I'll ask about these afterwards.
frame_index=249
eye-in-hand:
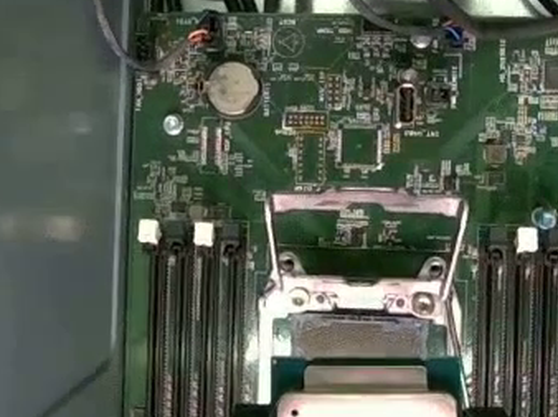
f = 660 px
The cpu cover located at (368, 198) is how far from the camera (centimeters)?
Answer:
Maybe 19.3 cm.
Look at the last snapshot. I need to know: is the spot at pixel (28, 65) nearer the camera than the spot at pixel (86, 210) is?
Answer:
Yes.
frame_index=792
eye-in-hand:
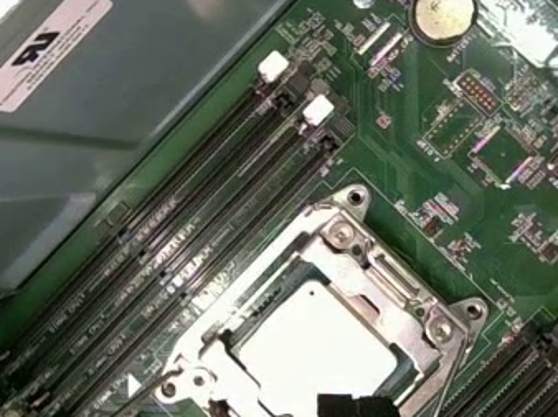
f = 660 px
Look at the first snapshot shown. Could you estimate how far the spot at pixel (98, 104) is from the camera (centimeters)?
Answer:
It's about 23.0 cm away.
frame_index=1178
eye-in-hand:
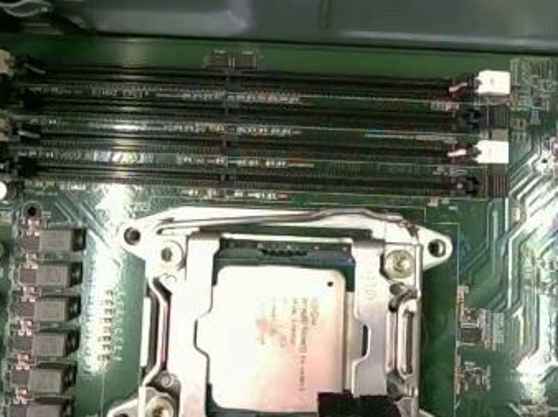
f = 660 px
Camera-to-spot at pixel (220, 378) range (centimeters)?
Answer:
Its depth is about 19.7 cm.
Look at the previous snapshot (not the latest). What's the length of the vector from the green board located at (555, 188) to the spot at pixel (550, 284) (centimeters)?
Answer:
Just about 3.3 cm.
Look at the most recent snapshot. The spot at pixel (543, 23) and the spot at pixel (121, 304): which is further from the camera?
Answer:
My answer is the spot at pixel (121, 304).
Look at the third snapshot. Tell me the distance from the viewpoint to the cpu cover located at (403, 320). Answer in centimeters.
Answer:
Roughly 19.7 cm from the viewpoint.
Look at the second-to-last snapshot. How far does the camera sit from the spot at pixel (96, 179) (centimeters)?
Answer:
The camera is 21.2 cm from the spot at pixel (96, 179).
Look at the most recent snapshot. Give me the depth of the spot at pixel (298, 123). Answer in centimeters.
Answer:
Depth: 20.2 cm.
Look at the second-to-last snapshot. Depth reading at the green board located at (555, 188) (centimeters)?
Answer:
The green board located at (555, 188) sits about 21.9 cm away.
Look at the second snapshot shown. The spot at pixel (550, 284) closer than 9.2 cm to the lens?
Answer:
No.
